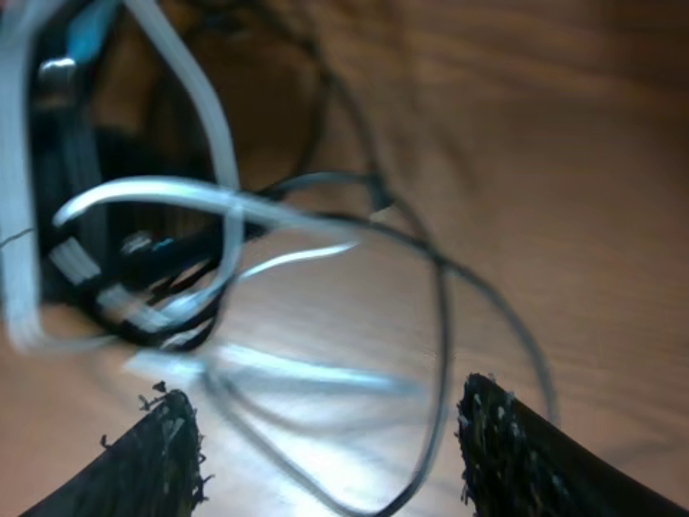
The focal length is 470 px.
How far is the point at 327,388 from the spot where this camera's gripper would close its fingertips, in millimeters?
211

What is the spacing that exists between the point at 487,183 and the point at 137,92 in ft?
0.790

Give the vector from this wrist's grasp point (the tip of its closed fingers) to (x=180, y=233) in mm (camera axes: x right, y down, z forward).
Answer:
(-59, -44, 86)

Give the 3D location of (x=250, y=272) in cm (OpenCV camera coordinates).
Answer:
(-6.2, 0.9, 30.4)

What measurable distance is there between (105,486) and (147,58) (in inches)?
12.58

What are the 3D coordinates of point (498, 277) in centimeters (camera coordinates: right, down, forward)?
(9.2, 1.2, 28.6)

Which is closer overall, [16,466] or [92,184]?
[92,184]

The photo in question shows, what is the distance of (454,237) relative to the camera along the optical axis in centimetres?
28.8

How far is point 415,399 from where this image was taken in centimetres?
29.3

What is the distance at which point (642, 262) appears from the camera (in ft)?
0.906

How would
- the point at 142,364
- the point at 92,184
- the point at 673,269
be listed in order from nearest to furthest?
the point at 92,184, the point at 673,269, the point at 142,364

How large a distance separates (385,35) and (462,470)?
0.274 m

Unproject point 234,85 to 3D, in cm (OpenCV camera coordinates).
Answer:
(-7.3, -11.5, 30.4)

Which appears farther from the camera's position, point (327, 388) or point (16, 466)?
point (16, 466)

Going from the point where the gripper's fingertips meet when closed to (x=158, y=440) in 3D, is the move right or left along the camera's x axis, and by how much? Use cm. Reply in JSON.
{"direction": "left", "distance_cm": 2.5}

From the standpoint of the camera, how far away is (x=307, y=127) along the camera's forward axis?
29.8 centimetres

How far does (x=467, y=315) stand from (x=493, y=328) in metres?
0.017

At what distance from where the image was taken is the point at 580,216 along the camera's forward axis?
0.917 ft

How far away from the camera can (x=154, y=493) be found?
7.4 cm

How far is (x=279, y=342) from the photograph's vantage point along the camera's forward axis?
0.993ft

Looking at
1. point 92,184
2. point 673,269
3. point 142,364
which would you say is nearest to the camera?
point 92,184

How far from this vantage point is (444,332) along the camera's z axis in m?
0.290

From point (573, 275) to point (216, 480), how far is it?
0.264 metres

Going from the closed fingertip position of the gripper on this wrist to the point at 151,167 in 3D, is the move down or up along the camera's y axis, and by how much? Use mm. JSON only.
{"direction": "up", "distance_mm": 69}

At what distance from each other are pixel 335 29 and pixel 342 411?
0.800 feet

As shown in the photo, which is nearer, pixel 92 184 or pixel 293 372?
pixel 92 184

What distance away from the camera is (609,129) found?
10.91 inches
